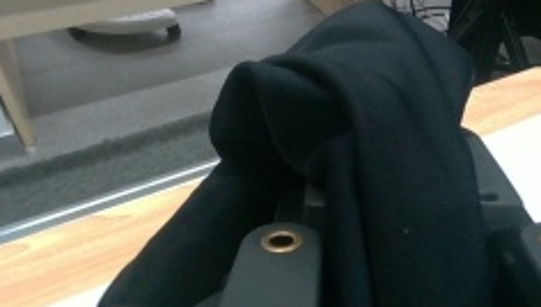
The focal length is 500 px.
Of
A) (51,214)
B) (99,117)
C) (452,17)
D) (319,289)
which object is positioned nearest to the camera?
(319,289)

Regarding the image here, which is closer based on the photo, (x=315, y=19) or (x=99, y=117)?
(x=99, y=117)

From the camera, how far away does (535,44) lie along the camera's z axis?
1.527 metres

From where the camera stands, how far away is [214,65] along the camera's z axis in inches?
72.08

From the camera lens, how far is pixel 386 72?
90 millimetres

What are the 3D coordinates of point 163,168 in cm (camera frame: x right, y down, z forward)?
(-29.0, 4.0, 145.6)

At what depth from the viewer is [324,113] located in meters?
0.088

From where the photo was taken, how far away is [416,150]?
3.11 inches

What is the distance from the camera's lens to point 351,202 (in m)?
0.079

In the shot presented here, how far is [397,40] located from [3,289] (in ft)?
1.441

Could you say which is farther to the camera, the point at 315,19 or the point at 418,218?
the point at 315,19

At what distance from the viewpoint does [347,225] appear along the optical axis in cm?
7.8

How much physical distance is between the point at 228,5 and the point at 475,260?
7.313 feet

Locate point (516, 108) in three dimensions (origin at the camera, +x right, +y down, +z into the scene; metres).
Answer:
(0.310, -0.056, 0.587)

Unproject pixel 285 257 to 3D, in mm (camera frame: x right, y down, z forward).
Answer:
(2, 15, 71)

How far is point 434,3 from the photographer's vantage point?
1.796 metres

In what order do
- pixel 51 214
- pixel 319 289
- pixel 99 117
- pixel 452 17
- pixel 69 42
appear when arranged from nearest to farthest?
pixel 319 289
pixel 51 214
pixel 452 17
pixel 99 117
pixel 69 42

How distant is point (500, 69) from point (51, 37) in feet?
5.481

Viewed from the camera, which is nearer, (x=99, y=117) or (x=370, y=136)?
(x=370, y=136)

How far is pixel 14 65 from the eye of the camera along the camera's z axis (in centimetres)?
167.1

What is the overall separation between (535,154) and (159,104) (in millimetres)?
1346

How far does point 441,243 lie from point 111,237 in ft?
1.451

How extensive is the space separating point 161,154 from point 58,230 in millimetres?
1021
